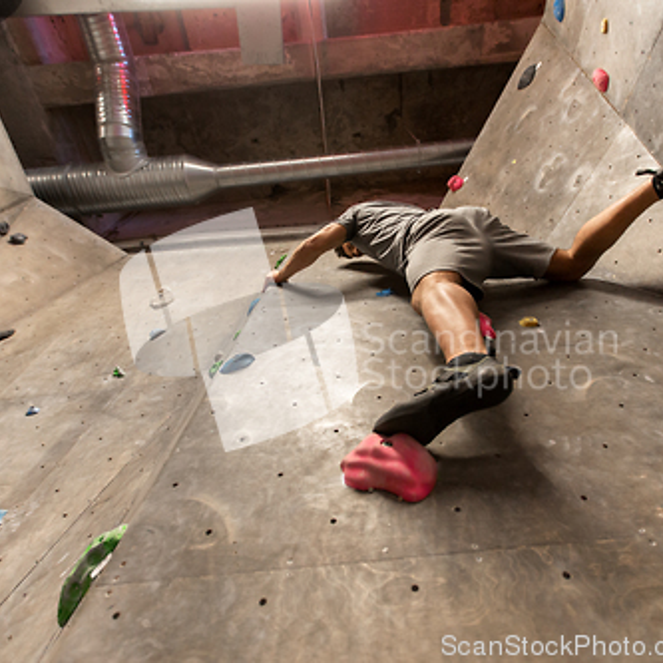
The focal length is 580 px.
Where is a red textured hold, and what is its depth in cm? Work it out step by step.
Location: (391, 466)
Edge pixels: (343, 460), (437, 474)
Apparent span = √((437 - 343)² + (474 - 460)²) = 95 px
Physical span ≈ 16.3 cm
Distance = focal length × physical span / apparent span = 580 × 16.3 / 95 = 99.5 cm
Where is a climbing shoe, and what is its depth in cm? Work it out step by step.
Location: (450, 397)
Edge pixels: (379, 433), (512, 367)
Apparent span = √((512 - 379)² + (433 - 367)²) = 148 px
Physical span ≈ 25.9 cm
Distance = focal length × physical span / apparent span = 580 × 25.9 / 148 = 101.5 cm
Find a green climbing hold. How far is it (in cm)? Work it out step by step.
Location: (86, 572)
Edge pixels: (58, 624), (120, 526)
Apparent span = √((120 - 58)² + (624 - 526)²) = 116 px
Physical span ≈ 18.7 cm
Distance = focal length × physical span / apparent span = 580 × 18.7 / 116 = 93.5 cm
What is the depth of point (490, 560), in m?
0.861
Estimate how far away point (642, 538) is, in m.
0.872
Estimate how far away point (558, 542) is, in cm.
87.8
